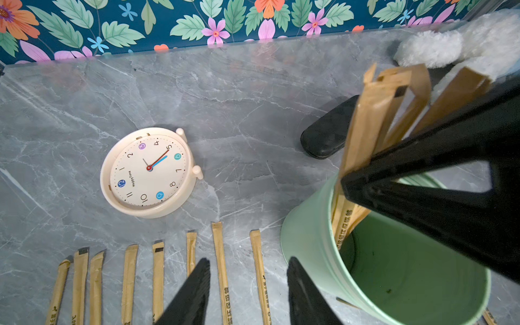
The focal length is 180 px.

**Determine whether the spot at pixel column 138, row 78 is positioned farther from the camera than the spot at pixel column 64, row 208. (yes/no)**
yes

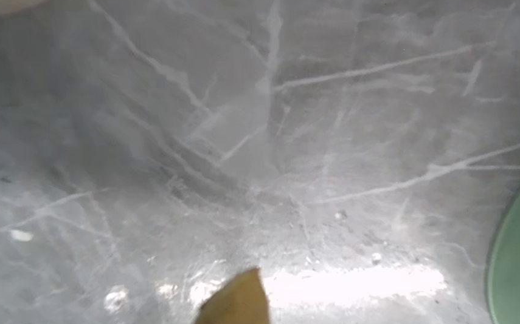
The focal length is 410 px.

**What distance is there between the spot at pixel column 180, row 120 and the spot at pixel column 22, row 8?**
roughly 5.0 centimeters

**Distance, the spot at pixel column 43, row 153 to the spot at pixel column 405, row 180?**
roughly 11.8 centimeters

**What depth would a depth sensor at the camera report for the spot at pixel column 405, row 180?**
roughly 14.1 centimeters

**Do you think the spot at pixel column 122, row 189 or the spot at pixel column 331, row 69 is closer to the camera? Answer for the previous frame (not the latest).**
the spot at pixel column 122, row 189

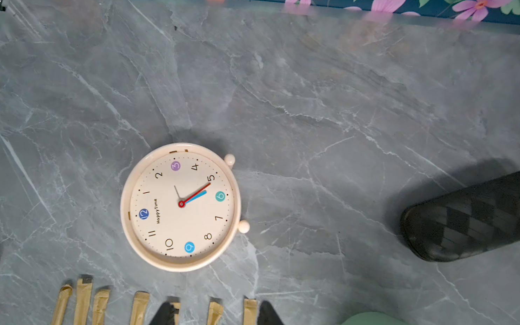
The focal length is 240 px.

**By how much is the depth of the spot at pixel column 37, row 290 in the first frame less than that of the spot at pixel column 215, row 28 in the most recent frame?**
11.5 centimeters

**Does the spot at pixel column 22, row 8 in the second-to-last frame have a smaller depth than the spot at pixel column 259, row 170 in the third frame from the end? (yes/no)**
yes

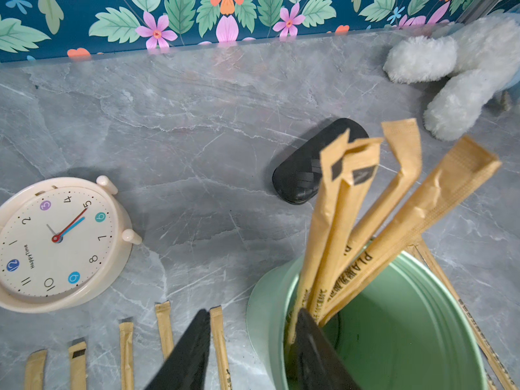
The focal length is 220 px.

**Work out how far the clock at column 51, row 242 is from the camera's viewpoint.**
roughly 21.4 centimeters

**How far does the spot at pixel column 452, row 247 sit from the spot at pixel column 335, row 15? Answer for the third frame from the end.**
roughly 8.9 centimeters

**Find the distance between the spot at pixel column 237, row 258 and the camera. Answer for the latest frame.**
roughly 26.0 centimeters

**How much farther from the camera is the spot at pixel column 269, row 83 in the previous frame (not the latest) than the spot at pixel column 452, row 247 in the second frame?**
17.8 centimeters

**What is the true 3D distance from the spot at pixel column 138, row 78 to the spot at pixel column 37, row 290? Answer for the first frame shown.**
roughly 34.6 centimeters

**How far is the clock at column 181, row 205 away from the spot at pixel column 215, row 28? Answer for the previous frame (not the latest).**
roughly 24.5 centimeters

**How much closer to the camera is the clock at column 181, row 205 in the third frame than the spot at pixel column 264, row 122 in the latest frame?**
10.9 centimeters

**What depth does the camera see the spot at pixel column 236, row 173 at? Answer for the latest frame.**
roughly 30.2 centimeters

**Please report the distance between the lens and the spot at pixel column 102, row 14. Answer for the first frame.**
roughly 35.3 centimeters

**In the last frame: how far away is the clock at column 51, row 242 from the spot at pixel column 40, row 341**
roughly 8.9 centimeters

